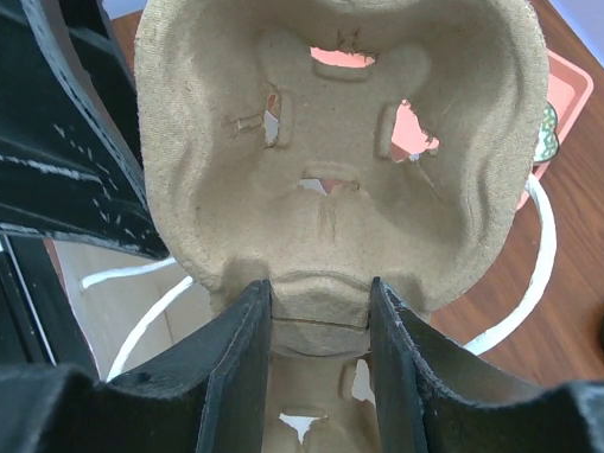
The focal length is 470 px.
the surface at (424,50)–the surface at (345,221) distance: 6cm
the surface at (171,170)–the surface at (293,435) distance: 11cm
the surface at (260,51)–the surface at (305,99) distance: 2cm
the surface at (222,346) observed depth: 9cm
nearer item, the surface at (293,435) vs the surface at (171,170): The surface at (171,170)
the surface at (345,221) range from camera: 15cm
